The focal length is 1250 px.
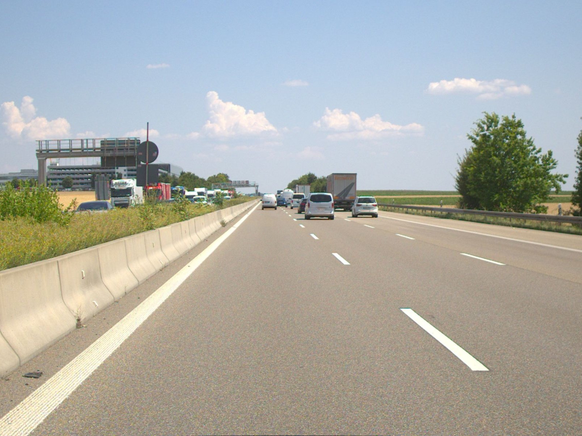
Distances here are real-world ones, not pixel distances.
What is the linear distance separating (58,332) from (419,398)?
15.2 feet

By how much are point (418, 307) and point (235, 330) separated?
13.3 ft

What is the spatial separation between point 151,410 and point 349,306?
883 centimetres

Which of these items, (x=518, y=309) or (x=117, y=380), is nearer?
(x=117, y=380)

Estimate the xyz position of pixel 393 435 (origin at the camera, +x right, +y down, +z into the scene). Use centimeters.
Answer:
(68, 142, 820)

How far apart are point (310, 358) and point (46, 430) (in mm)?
4232

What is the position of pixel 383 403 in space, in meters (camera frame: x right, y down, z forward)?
(0.69, 1.37, 9.30)

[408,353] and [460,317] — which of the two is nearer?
[408,353]

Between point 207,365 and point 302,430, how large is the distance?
3.29m

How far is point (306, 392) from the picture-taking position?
9.89 metres

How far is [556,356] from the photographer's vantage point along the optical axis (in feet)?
40.7

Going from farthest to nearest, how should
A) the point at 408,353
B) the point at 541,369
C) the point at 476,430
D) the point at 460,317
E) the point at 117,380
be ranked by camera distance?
the point at 460,317 → the point at 408,353 → the point at 541,369 → the point at 117,380 → the point at 476,430

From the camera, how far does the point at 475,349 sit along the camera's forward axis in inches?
503

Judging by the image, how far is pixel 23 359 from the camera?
11.0m

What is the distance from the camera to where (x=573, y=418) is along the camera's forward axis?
883 centimetres

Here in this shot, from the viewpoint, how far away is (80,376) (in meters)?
10.7

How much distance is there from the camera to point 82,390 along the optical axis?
32.6 ft

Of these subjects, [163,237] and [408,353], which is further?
[163,237]

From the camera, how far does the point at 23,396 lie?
9.65 m

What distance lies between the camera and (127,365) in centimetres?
1145

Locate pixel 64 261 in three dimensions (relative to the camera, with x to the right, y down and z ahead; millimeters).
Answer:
(-2656, 504, 14623)

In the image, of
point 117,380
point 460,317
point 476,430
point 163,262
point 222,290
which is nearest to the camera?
point 476,430

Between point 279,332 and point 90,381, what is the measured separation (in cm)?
426
